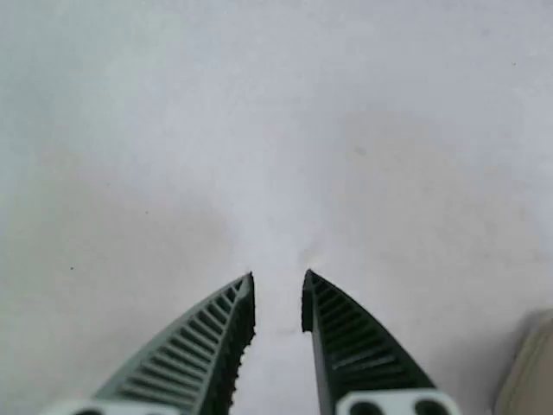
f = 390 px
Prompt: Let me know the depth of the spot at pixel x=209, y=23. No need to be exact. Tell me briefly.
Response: Maybe 20 cm.

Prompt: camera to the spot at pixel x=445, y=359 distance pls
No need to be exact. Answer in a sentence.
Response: I'd say 19 cm.

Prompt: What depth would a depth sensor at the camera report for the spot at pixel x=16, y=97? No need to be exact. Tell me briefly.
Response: About 18 cm from the camera.

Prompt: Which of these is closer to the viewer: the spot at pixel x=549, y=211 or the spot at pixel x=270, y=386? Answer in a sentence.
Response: The spot at pixel x=270, y=386 is closest.

